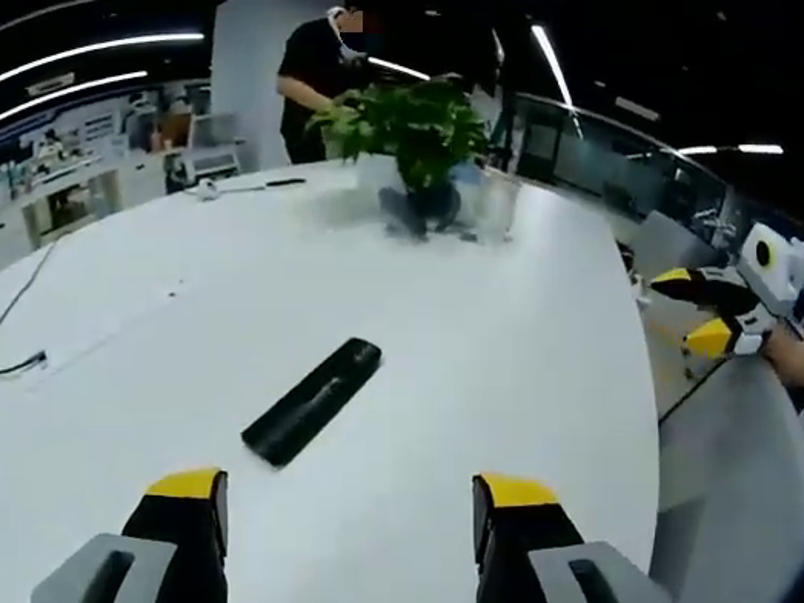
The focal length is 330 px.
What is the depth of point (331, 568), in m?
0.16
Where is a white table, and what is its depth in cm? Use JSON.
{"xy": [494, 333], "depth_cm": 36.2}
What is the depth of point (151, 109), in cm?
204.9
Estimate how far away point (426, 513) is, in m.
0.19
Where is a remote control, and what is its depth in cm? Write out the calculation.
Location: (312, 397)
Endpoints: (298, 383), (333, 418)
Size in pixels = √((333 - 298)² + (418 - 383)²) = 49 px
True size ≈ 4.1 cm
Distance = focal length × true size / size in pixels = 330 × 4.1 / 49 = 27.6 cm
